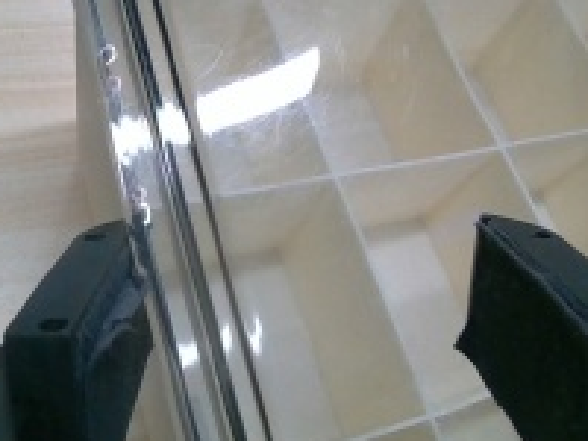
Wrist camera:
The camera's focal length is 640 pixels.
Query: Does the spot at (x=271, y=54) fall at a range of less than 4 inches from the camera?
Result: No.
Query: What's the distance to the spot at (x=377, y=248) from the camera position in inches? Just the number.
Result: 8.6
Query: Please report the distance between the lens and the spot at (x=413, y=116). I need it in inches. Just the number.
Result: 8.8
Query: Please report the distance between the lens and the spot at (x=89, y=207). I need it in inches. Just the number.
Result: 7.6
